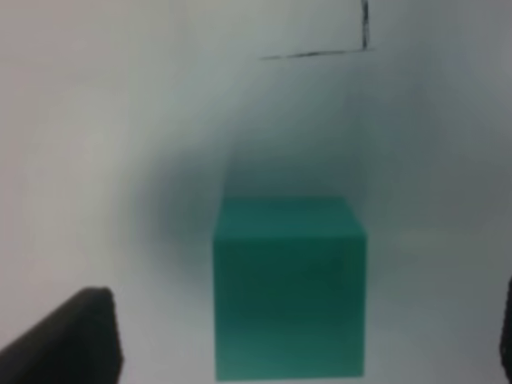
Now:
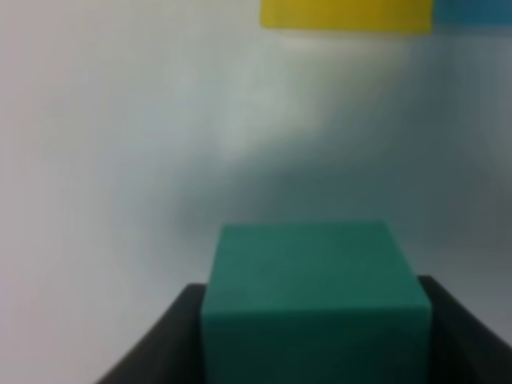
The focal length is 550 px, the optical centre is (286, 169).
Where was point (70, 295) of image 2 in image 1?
out of view
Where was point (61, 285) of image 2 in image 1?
out of view
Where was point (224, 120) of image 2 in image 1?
out of view
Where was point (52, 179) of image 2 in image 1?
out of view
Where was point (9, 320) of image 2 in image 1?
out of view
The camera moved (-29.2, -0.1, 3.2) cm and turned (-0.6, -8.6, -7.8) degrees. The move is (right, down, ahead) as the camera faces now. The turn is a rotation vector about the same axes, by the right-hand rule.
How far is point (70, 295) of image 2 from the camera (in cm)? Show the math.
Match in image 1: out of view, so can't triangulate
Depth by eye: about 18.7 cm
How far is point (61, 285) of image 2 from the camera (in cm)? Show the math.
Match in image 1: out of view, so can't triangulate
Depth by eye: about 18.7 cm
